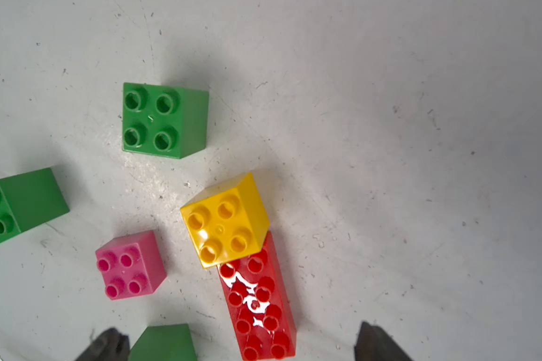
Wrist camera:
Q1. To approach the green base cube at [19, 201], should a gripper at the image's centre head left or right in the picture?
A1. left

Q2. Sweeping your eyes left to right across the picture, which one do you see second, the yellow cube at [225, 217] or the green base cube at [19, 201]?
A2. the yellow cube

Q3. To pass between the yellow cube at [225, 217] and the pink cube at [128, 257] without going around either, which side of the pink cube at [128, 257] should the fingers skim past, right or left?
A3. right

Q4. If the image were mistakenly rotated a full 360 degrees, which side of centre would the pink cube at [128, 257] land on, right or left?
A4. left

